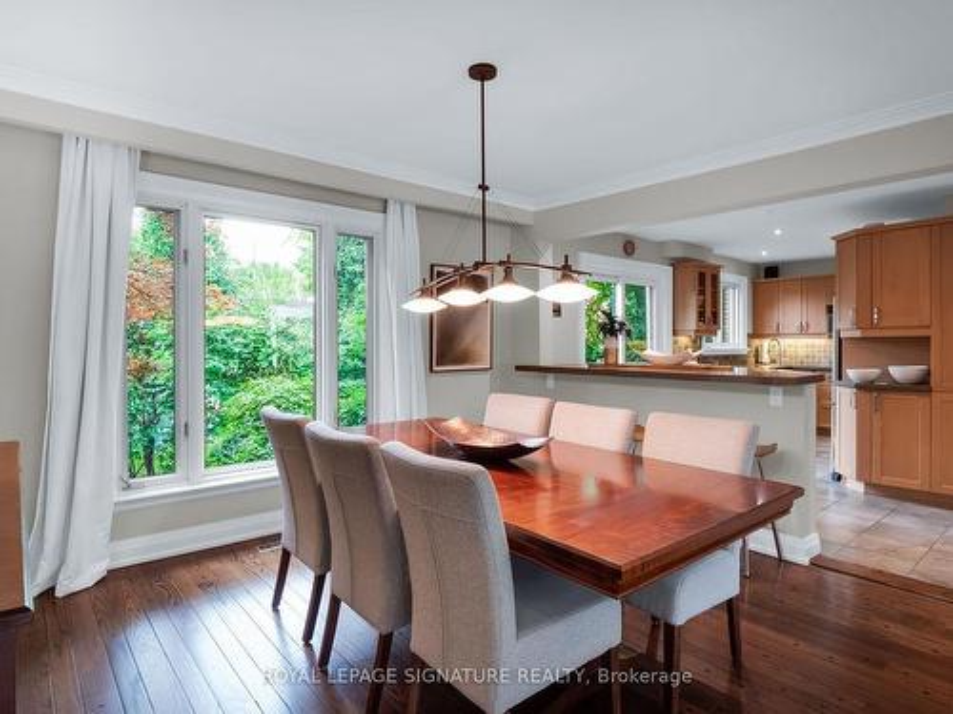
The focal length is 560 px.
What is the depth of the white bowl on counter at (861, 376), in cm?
485.5
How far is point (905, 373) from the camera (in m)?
4.68
